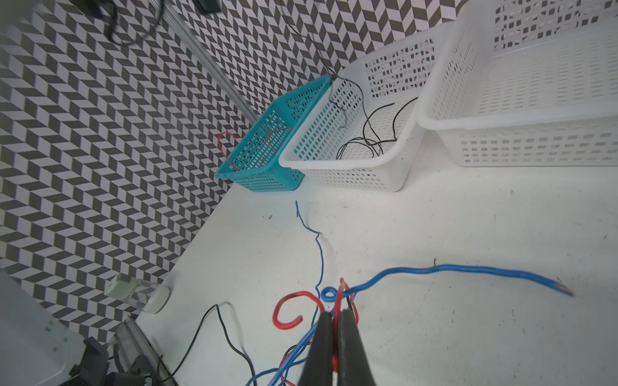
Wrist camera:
* **viewer distance to pixel 482,346 (m):** 0.194
* **viewer distance to pixel 413,171 (m):** 0.367
* **viewer distance to pixel 523,347 (m):** 0.179
